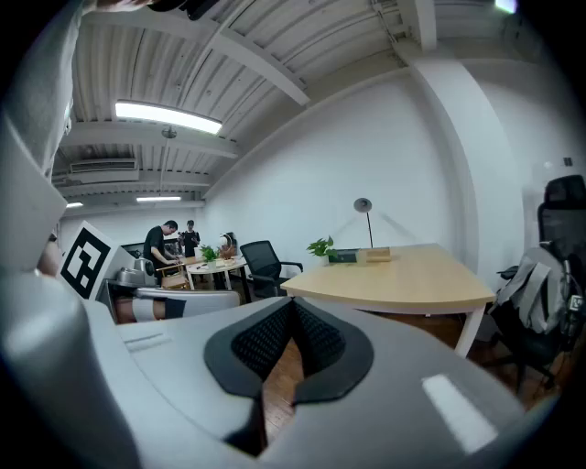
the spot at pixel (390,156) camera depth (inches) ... 42.9
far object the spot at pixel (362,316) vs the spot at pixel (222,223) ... spot at pixel (222,223)
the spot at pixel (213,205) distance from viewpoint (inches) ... 143.9
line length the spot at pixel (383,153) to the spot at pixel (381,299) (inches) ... 53.5
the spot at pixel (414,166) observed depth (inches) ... 38.3
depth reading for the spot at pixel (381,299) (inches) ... 17.7
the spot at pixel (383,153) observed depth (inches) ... 44.4
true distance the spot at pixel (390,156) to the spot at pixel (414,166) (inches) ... 9.8
